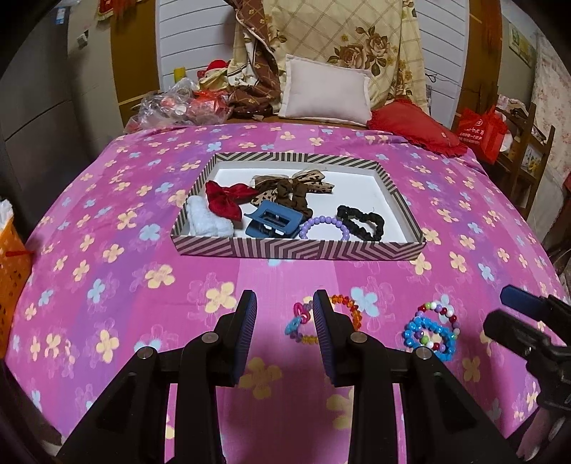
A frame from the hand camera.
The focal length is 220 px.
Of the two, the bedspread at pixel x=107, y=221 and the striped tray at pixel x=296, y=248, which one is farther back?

The bedspread.

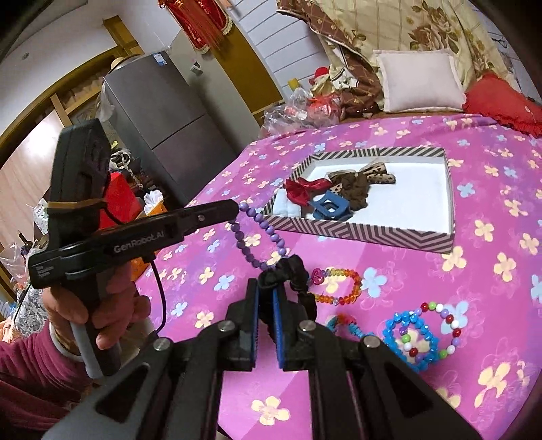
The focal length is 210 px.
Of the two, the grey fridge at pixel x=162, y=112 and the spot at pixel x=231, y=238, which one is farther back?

The grey fridge at pixel x=162, y=112.

